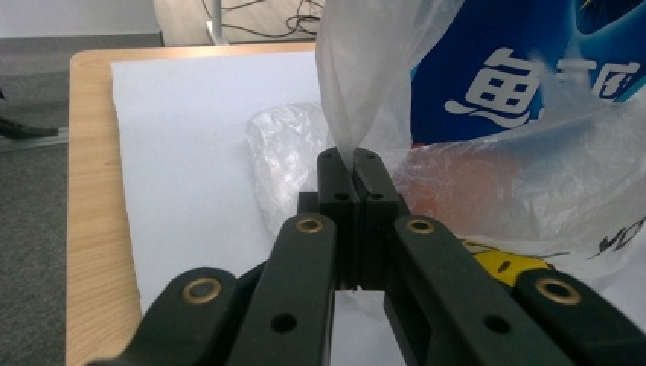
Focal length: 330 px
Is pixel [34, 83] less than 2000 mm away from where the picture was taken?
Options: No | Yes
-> Yes
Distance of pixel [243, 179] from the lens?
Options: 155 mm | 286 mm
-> 286 mm
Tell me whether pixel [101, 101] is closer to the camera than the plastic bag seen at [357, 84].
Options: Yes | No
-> No
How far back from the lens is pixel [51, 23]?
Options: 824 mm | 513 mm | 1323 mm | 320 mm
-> 1323 mm
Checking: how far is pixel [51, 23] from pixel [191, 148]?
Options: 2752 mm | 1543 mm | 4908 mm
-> 1543 mm
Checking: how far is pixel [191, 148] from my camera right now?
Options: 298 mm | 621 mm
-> 298 mm
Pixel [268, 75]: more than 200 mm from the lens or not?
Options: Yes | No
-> Yes
